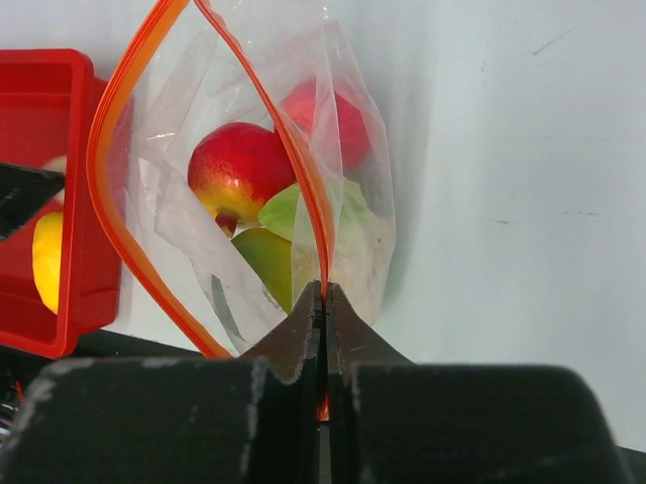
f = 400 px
Input: How far into the scene is the spot at (85,50), counting from the camera? Answer in mm.
Output: 455 mm
Input: How far into the scene is the spot at (527,339), counting from the camera? Answer in mm.
Output: 329 mm
Input: How far into the scene is the spot at (521,310), counting from the camera? Answer in mm.
Output: 329 mm
Input: How far into the scene is the spot at (237,129), counting from the camera? Answer in mm.
Output: 273 mm
Input: How far into the scene is the spot at (288,27), counting from the camera? Answer in mm.
Output: 359 mm
Input: How far into the scene is the spot at (177,105), counting from the camera? Answer in mm.
Output: 404 mm
